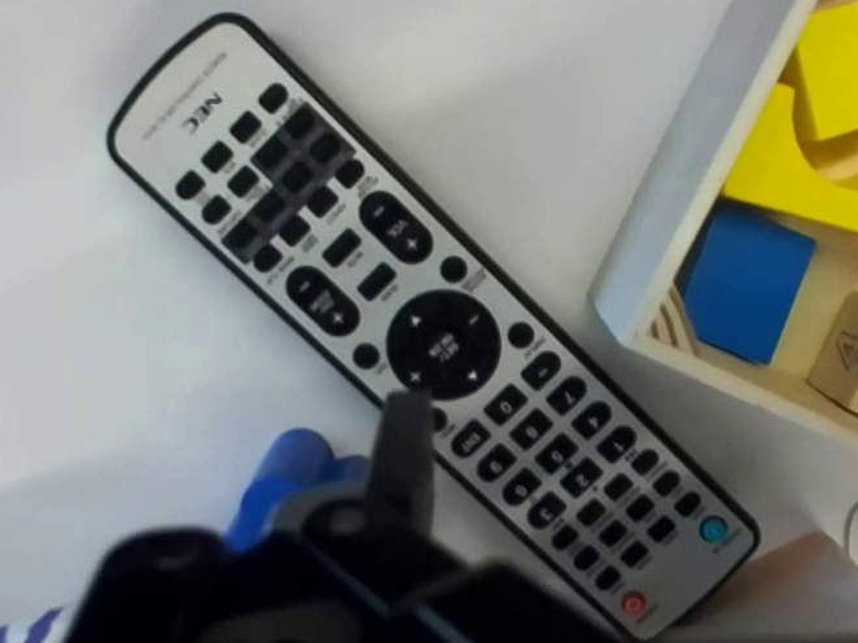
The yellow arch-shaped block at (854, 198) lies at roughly 240 mm from the camera.
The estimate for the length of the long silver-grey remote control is 199 mm.
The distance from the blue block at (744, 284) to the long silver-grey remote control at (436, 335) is 84 mm.
